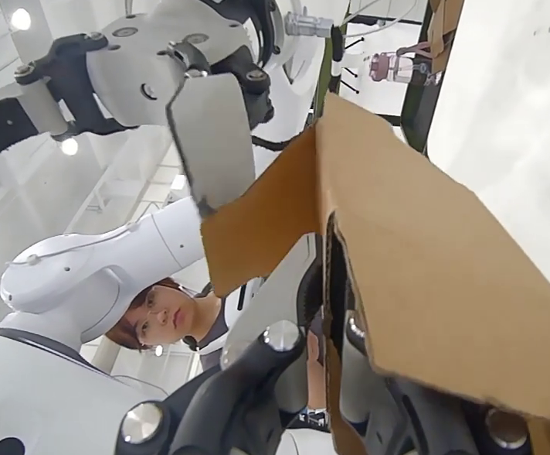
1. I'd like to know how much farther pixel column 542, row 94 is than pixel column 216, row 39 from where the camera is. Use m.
0.106 metres
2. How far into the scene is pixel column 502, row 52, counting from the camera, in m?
0.349 metres
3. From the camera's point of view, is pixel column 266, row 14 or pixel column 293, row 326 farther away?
Pixel column 266, row 14
